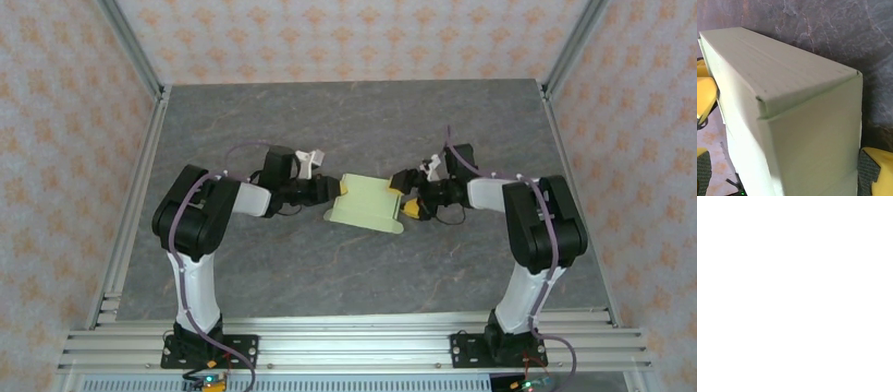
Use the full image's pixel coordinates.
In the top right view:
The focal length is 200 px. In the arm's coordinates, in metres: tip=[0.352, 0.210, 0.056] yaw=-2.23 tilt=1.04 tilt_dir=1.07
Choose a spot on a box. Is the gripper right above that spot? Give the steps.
Box: pixel (811, 130)
Spot straight below the gripper: (843, 125)
Error right in the picture: about 0.013 m (measured in the arm's xy plane; from this camera angle, the point appears left of the landing spot)
Error up in the picture: about 0.028 m (measured in the arm's xy plane; from this camera angle, the point appears below the landing spot)
Picture right, in the arm's axes = (cos(yaw), sin(yaw)) = (cos(-2.23), sin(-2.23)) = (-0.612, -0.790)
Picture up, in the arm's axes = (-sin(yaw), cos(yaw)) = (0.790, -0.612)
Move = error right * picture right + error up * picture up = 0.013 * (-0.612, -0.790) + 0.028 * (0.790, -0.612) = (0.014, -0.027) m
Target = tip + move = (0.352, 0.210) + (0.014, -0.027) = (0.366, 0.183) m
Distance to move = sqrt(0.014^2 + (-0.027)^2) = 0.030 m
Lined up (within 0.02 m)? 0.030 >= 0.02, so no
